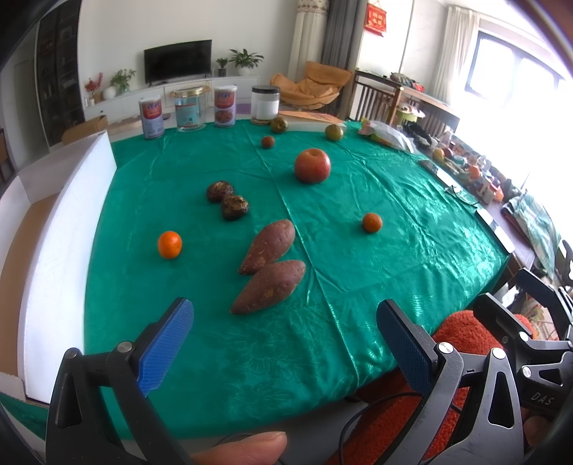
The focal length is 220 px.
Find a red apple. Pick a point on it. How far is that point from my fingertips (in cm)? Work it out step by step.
Where the fingertips would meet: at (283, 294), depth ≈ 13.1 cm
Red apple: at (312, 165), depth ≈ 36.2 cm
Forward = object depth - fingertip depth = 36.2 - 13.1 = 23.1 cm
Right of the fingertips ≈ 4.9 cm
Down from the fingertips ≈ -15.7 cm
Distance = sqrt(forward^2 + right^2 + down^2) = sqrt(23.1^2 + 4.9^2 + (-15.7)^2) = 28.4 cm
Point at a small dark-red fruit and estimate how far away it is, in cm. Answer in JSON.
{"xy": [268, 142], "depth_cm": 47.1}
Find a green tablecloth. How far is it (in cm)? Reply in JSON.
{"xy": [393, 200], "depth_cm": 40.0}
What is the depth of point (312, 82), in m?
2.019
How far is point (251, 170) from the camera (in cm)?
40.8
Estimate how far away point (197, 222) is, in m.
0.302
